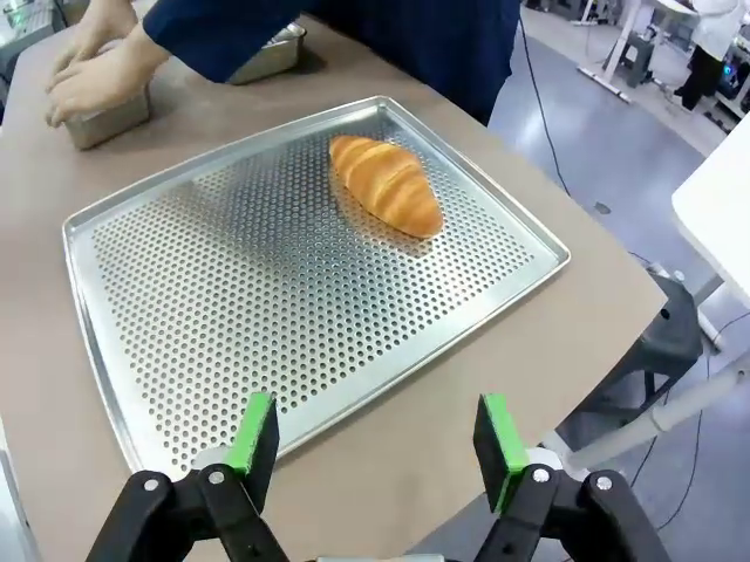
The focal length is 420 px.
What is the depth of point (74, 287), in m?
0.302
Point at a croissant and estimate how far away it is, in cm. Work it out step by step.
Position in the image: (387, 182)
Endpoints: (363, 209), (413, 154)
Span in the image = sqrt((413 - 363)**2 + (209 - 154)**2) = 74 px
True span ~ 6.7 cm
Distance = focal length * true span / span in the image = 420 * 6.7 / 74 = 38.0 cm
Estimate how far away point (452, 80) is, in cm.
57.2
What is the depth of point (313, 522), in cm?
24.1
